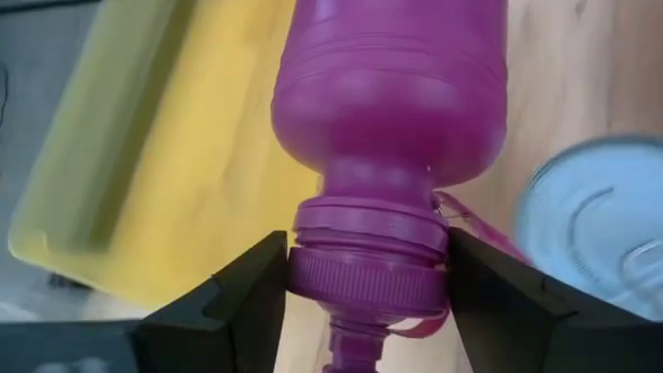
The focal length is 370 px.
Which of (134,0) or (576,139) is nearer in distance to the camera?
(576,139)

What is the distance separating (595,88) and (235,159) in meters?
0.22

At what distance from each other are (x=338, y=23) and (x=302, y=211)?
5.1 cm

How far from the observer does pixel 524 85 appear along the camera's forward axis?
0.20 metres

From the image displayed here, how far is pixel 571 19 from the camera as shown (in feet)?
0.66

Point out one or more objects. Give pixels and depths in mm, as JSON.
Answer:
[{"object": "can", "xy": [611, 236], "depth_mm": 143}]

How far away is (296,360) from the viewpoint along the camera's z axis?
0.688 ft

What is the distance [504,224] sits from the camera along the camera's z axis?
186mm

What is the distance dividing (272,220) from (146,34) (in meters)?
0.20

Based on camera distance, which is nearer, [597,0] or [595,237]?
[595,237]

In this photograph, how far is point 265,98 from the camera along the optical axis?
0.889 ft

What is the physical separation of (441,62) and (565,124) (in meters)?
0.14

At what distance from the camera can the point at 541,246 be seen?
150 mm

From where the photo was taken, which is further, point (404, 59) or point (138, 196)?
point (138, 196)

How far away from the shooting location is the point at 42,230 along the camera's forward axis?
0.25m

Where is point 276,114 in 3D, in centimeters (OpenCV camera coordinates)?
(-1.6, -2.1, 10.6)

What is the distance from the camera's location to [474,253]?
0.09 meters

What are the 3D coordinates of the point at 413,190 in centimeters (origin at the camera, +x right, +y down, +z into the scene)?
(2.1, 0.1, 9.5)
